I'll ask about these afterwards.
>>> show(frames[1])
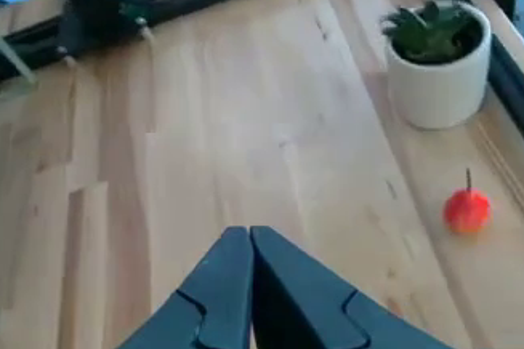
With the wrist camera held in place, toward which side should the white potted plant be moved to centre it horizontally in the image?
Left.
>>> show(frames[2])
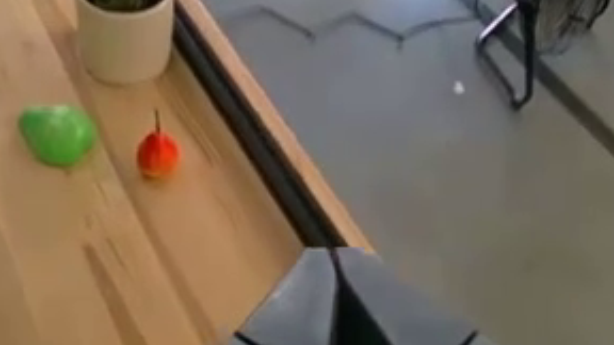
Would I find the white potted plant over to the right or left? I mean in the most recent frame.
Left.
